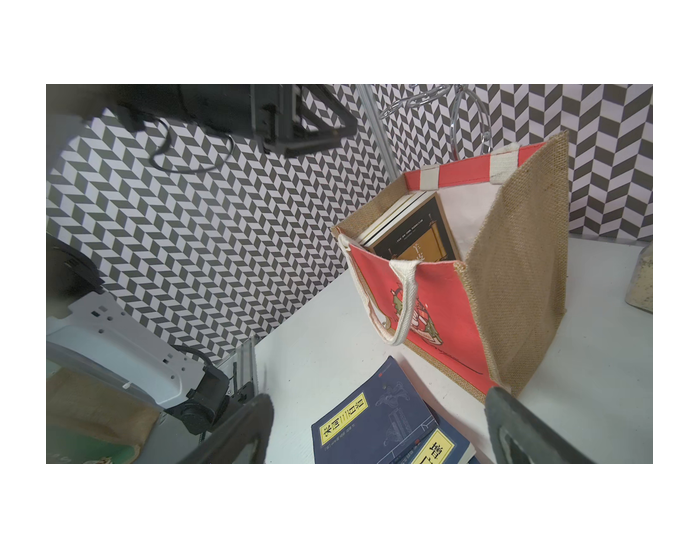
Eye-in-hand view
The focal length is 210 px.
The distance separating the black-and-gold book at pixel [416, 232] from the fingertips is 295 mm.
